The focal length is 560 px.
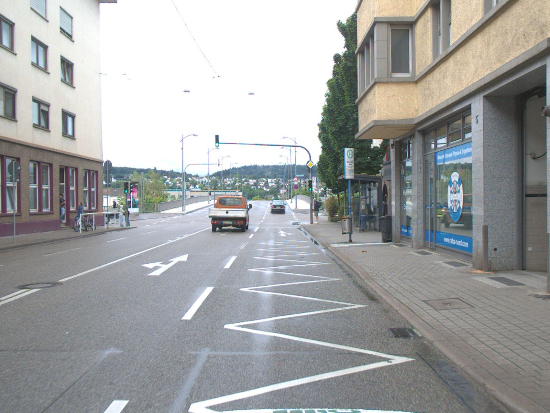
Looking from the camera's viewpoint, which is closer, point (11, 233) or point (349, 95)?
point (11, 233)

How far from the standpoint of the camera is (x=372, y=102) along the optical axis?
1744 cm

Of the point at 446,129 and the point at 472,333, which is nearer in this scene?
the point at 472,333

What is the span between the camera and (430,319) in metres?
7.37

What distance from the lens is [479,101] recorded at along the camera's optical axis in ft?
37.9

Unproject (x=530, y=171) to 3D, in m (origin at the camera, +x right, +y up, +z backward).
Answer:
(5.24, 0.68, -11.27)

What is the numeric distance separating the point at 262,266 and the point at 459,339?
784 centimetres

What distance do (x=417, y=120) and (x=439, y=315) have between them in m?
9.52

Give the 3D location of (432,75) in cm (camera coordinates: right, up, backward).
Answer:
(431, 341, -1512)

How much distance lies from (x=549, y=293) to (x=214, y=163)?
60.4m

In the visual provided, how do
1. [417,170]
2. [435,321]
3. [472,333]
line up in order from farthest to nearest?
[417,170] → [435,321] → [472,333]

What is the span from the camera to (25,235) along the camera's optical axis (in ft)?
90.8

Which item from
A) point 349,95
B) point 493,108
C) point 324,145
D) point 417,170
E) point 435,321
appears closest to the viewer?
point 435,321

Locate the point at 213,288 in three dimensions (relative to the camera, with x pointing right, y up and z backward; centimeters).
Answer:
(-112, -142, -1015)

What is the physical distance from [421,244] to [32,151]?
70.5 ft

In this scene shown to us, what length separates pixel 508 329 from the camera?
21.5ft

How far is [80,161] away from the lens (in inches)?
1420

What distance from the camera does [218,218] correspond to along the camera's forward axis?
3033 cm

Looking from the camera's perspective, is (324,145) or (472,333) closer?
(472,333)

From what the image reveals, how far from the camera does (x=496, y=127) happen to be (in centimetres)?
1118

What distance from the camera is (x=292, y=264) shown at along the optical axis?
1422 centimetres

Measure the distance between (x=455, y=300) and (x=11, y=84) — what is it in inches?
986

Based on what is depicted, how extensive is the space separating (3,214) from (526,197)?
22981mm
